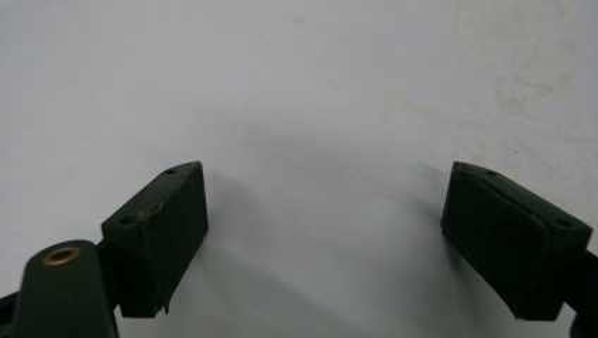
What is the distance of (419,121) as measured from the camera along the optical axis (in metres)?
0.147

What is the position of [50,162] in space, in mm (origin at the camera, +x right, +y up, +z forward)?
(-122, 3, 150)

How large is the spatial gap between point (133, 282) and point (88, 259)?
12mm

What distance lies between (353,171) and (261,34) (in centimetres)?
9.5

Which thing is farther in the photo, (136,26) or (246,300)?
(136,26)

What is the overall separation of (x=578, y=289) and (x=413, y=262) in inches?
2.47

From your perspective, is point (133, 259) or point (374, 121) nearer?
point (133, 259)

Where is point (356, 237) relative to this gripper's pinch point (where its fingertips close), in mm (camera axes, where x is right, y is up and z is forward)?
(15, -22, 16)

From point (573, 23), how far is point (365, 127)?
0.439ft

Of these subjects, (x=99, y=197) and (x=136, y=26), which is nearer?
(x=99, y=197)

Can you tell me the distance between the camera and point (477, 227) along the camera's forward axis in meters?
0.085

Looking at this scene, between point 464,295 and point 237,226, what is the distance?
0.088 metres

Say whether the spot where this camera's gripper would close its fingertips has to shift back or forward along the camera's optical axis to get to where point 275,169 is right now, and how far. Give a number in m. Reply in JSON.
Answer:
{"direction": "forward", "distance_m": 0.029}

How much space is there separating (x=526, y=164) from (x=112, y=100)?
20.6 centimetres

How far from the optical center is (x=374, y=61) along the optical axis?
0.532 feet

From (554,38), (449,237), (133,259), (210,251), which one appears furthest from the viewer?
(554,38)

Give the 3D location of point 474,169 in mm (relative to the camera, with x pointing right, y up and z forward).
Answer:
(53, 0, 92)

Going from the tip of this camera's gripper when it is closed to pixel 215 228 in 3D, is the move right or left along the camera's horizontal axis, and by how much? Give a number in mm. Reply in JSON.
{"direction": "left", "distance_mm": 45}

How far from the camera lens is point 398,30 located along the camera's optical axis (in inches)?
6.68

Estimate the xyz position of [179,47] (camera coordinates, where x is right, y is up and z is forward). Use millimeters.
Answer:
(-67, 69, 173)

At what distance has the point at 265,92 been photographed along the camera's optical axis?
15.9cm

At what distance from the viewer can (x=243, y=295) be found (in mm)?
121

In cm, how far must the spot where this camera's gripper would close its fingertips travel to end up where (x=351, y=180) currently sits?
3.0

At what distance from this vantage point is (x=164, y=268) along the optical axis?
2.95 inches

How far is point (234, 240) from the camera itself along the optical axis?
0.130 m

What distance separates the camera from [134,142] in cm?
15.2

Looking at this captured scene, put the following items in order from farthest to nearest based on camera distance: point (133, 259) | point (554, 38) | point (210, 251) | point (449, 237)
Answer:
point (554, 38)
point (210, 251)
point (449, 237)
point (133, 259)
